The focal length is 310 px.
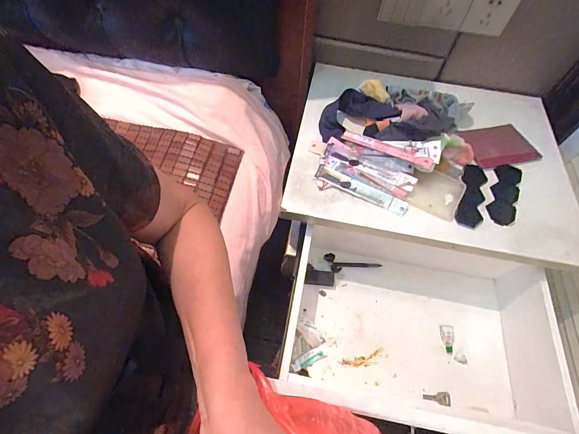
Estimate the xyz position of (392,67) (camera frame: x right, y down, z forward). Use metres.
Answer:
(0.260, -0.375, 0.783)

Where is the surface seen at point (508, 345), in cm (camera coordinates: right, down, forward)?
(51.1, 30.0, 72.9)

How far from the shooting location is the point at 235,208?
65.9cm

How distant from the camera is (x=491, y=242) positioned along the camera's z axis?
0.547 metres

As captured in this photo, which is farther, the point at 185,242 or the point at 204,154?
the point at 204,154

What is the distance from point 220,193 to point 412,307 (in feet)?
1.564

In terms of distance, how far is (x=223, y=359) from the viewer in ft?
0.835

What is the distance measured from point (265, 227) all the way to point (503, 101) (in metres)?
0.660

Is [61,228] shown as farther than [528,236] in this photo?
No

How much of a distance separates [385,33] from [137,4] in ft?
1.781

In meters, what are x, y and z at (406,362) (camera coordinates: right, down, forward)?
(0.231, 0.286, 0.615)

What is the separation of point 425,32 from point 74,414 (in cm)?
87.7

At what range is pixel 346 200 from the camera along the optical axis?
57.8cm

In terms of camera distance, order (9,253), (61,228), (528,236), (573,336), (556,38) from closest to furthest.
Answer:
(9,253), (61,228), (528,236), (573,336), (556,38)

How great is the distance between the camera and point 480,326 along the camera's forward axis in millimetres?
653

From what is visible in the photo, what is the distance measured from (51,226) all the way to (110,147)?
3.23 inches

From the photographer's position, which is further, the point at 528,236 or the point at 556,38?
the point at 556,38

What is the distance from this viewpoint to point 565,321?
0.635m

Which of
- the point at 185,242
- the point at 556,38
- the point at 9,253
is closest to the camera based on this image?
the point at 9,253

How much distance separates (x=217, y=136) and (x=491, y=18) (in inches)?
25.78

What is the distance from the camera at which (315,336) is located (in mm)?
598

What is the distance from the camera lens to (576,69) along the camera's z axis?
738mm

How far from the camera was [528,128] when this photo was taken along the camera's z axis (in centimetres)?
70.7
